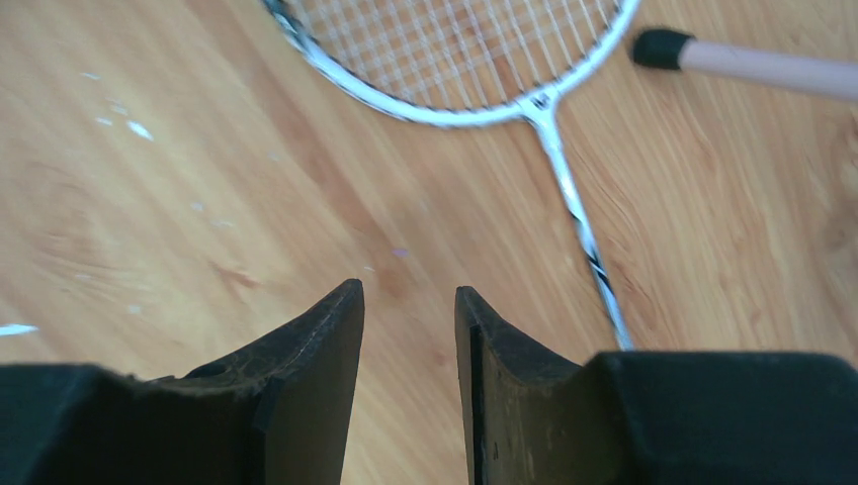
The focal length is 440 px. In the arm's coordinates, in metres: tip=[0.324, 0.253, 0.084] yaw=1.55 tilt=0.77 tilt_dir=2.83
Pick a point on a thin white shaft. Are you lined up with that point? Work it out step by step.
Thin white shaft: pixel (818, 76)
Going straight down, the gripper lands at: (378, 257)
Gap right in the image ≈ 0.164 m
Gap up in the image ≈ 0.076 m
Image right, in the arm's axes = (cos(yaw), sin(yaw)) = (cos(1.55), sin(1.55)) = (0.021, 1.000)
Image up, in the arm's axes = (-sin(yaw), cos(yaw)) = (-1.000, 0.021)
Move = gap right × image right + gap up × image up = 0.164 × (0.021, 1.000) + 0.076 × (-1.000, 0.021) = (-0.073, 0.166) m
New position = tip + move = (0.324, 0.253) + (-0.073, 0.166) = (0.251, 0.419) m
Distance to move = √((-0.073)² + 0.166²) = 0.181 m
Lined up (within 0.02 m)? 0.181 ≥ 0.02, so no
